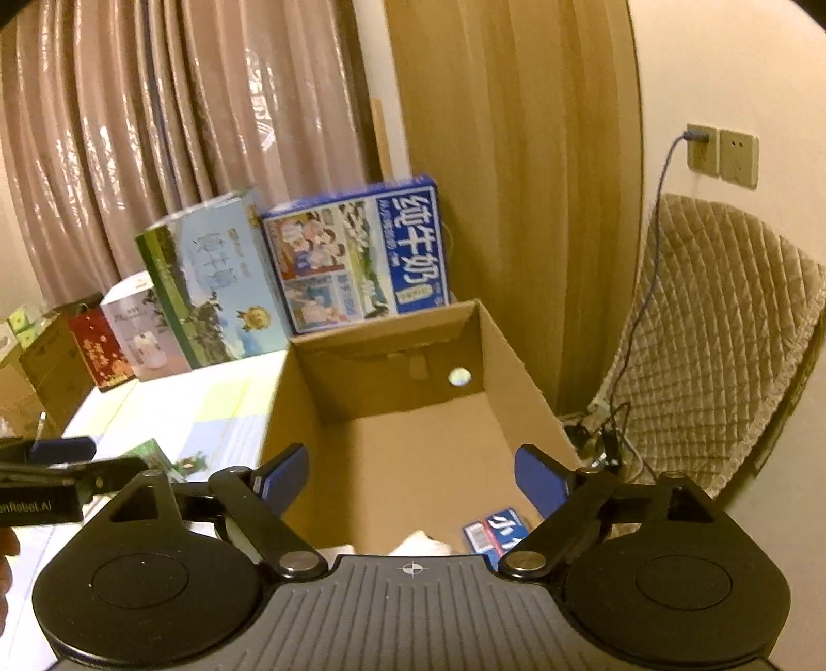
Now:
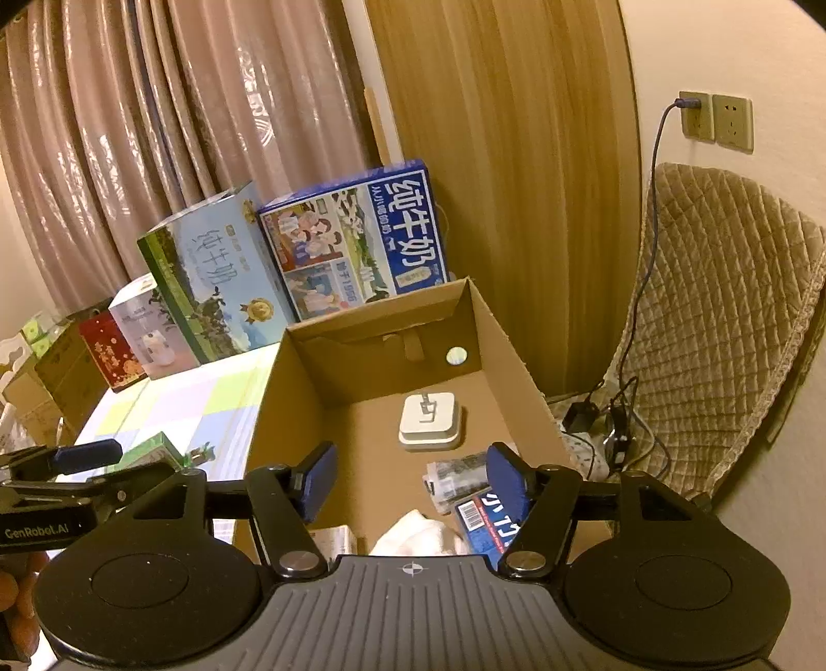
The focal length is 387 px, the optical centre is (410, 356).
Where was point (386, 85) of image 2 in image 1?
[400, 98]
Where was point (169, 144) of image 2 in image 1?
[169, 140]
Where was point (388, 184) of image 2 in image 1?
[396, 198]
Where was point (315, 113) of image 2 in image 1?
[318, 121]
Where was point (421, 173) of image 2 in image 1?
[430, 190]
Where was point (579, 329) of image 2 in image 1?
[571, 352]
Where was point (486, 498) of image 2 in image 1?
[493, 521]
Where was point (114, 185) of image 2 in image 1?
[111, 178]
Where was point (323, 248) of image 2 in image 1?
[326, 259]
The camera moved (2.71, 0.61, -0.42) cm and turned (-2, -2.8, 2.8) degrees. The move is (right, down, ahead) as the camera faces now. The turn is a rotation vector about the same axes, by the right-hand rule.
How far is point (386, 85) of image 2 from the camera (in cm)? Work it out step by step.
Same point in image 1: (400, 98)
Lens distortion: too large to triangulate
Depth ~ 54.2 cm
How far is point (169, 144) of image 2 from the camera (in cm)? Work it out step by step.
Same point in image 1: (169, 140)
Lens distortion: too large to triangulate
Depth ~ 113.5 cm
